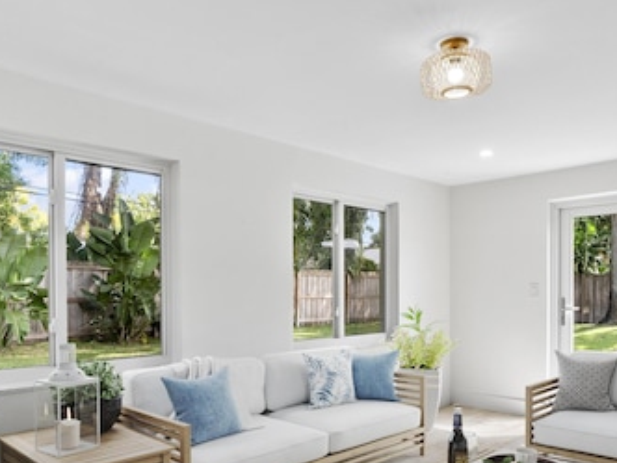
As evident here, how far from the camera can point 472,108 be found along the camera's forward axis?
12.5 feet

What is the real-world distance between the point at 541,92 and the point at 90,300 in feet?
10.0

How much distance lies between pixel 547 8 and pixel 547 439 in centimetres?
265

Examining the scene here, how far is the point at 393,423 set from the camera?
392cm

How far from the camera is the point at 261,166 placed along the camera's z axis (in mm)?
4482

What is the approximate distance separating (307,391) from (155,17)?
2.71 meters

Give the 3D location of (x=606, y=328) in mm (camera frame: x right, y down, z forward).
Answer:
(2861, 931, 5311)

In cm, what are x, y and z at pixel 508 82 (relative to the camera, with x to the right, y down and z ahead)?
(114, -84, 332)

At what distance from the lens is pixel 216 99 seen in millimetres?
3682

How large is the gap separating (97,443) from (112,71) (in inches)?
77.9

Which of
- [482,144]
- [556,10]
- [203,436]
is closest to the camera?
[556,10]

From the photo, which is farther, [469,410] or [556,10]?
[469,410]

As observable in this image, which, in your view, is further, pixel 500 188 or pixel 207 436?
pixel 500 188

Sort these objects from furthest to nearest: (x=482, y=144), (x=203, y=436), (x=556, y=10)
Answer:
1. (x=482, y=144)
2. (x=203, y=436)
3. (x=556, y=10)

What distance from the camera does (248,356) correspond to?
4.24 m

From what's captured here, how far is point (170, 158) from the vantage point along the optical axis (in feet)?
13.0

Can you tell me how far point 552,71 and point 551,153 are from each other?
1913 mm

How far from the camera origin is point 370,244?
5624mm

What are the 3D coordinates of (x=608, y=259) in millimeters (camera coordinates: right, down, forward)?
(2853, 272, 5329)

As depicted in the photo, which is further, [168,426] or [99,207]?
[99,207]

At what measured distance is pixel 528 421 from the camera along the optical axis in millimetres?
3809

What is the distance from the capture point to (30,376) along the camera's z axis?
10.9 feet

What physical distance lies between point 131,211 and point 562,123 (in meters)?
3.04
